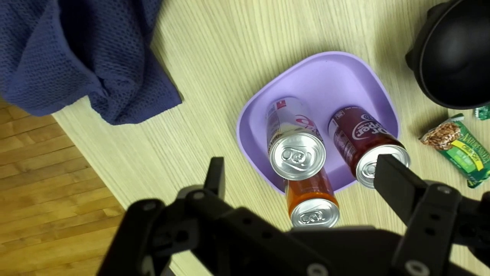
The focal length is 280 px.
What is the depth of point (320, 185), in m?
0.310
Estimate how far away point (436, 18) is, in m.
0.260
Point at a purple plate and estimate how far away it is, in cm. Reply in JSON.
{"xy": [332, 81], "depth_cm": 34.2}
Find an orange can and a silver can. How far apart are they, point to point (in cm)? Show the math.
Orange can: pixel (314, 210), depth: about 29.8 cm
Silver can: pixel (296, 151), depth: about 26.7 cm
Difference in the image plane: about 6.8 cm
Depth difference = 29.8 - 26.7 = 3.1 cm
Distance = sqrt(difference in the image plane^2 + depth difference^2) = sqrt(6.8^2 + 3.1^2) = 7.5 cm
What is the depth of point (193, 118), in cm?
36.7
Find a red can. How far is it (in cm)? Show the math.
Pixel: (363, 140)
Edge pixels: (343, 157), (386, 130)
Size in the image = sqrt((386 - 343)^2 + (157 - 130)^2) = 51 px
Actual size: about 5.2 cm
Depth = focal length * actual size / size in the image = 280 * 5.2 / 51 = 28.5 cm
